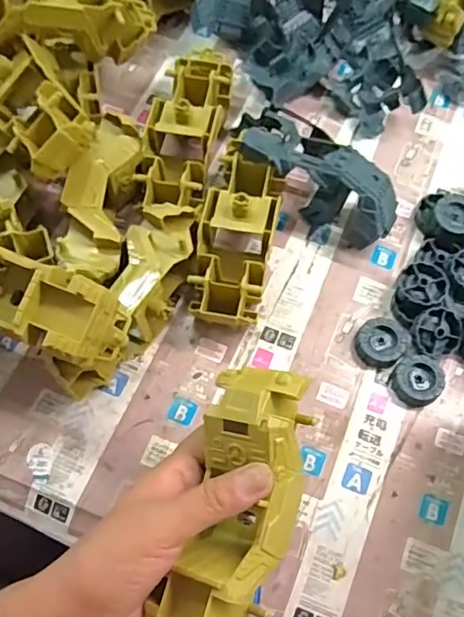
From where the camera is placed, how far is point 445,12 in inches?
20.97

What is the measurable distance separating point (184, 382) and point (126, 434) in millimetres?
60

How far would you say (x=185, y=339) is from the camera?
17.43 inches

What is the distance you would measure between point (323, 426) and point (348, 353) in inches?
2.57

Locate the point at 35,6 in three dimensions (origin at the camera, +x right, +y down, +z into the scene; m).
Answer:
(-0.148, -0.223, 0.452)

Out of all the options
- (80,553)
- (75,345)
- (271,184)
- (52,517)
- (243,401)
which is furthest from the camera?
(271,184)

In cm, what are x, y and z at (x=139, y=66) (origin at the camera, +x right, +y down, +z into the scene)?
(-9.2, -23.5, 58.6)

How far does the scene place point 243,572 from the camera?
26.9cm

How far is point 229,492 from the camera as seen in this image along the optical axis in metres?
0.277

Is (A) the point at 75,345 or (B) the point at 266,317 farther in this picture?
(B) the point at 266,317

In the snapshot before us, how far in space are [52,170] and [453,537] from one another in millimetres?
400

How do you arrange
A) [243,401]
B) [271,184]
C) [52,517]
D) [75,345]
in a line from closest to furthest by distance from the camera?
[243,401] < [75,345] < [52,517] < [271,184]

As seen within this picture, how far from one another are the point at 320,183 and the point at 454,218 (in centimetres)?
11.7

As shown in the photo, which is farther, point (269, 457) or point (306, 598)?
point (306, 598)

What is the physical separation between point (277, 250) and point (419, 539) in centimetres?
25.7

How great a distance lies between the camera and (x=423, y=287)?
1.459 feet

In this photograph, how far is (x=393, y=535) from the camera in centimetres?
37.5

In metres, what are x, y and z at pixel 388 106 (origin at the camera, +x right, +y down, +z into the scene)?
(0.144, -0.183, 0.543)

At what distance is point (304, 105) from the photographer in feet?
1.835

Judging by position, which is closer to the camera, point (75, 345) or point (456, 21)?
point (75, 345)

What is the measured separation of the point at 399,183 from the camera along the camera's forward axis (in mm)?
519

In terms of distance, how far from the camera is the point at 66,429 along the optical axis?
408 millimetres

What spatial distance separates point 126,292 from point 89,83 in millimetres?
235
